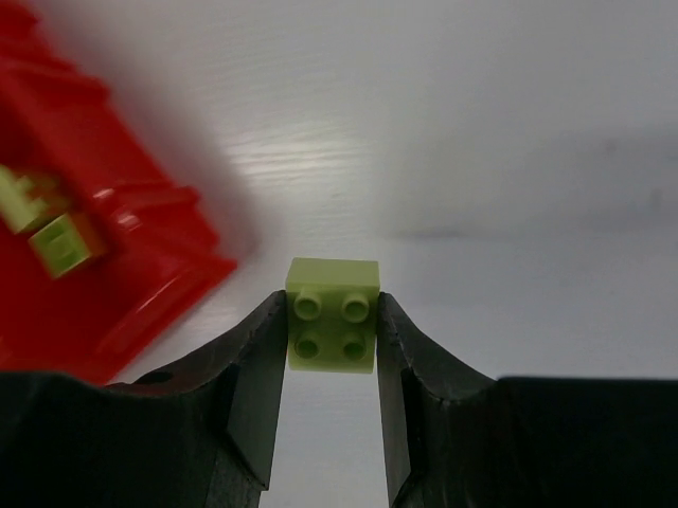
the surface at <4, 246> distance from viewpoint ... 24.5 cm
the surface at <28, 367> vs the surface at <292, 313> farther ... the surface at <28, 367>
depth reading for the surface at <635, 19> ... 20.8 cm
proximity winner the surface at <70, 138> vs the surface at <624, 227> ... the surface at <70, 138>
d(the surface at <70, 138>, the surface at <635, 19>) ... 28.4 cm
